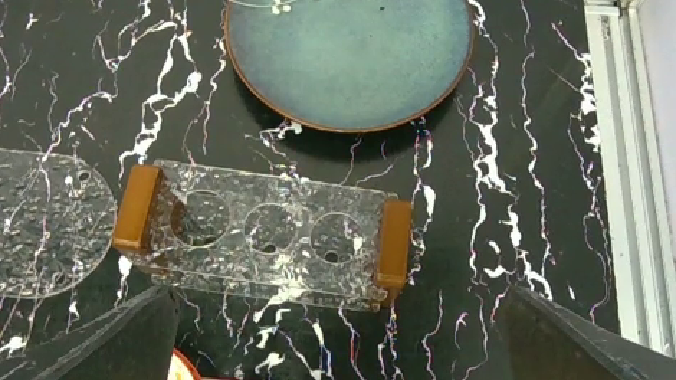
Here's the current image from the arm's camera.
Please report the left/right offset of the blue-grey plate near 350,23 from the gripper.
right: 5 millimetres
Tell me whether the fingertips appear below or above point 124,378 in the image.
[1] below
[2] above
[2]
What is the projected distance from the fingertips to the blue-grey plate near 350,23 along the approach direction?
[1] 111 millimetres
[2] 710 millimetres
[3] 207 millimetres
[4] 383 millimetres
[4]
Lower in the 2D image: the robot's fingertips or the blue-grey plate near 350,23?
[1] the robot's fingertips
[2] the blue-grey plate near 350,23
[1]
